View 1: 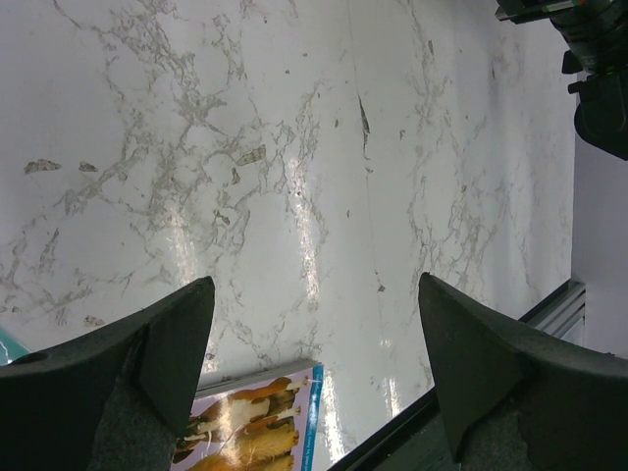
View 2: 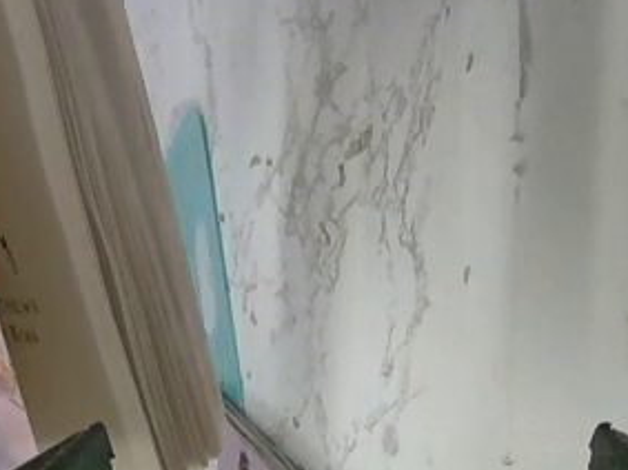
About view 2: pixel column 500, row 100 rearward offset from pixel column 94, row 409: 5.6 inches
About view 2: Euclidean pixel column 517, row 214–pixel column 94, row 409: 6.9 inches
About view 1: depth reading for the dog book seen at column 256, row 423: 11.5 inches
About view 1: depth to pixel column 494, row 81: 18.7 inches
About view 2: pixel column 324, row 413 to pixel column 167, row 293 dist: 10.3 inches
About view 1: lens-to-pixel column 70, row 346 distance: 3.2 inches
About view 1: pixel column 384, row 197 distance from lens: 14.7 inches
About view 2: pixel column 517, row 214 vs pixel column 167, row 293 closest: Pixel column 167, row 293
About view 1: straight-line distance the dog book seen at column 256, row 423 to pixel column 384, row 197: 8.9 inches
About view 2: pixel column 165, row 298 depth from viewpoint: 6.6 inches
